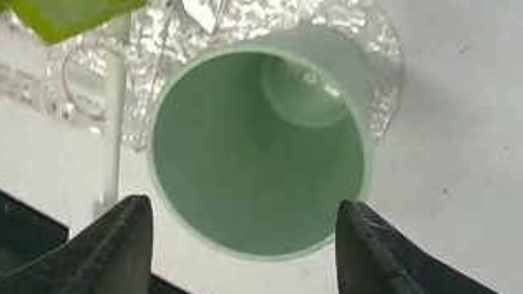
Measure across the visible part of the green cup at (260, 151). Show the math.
Real span ≈ 8.7 cm
Edges: (258, 258), (263, 38)
Span in pixels = √((263 - 258)² + (258 - 38)²) = 220 px
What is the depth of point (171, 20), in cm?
37.6
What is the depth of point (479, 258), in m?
0.378
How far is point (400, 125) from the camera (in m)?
0.364
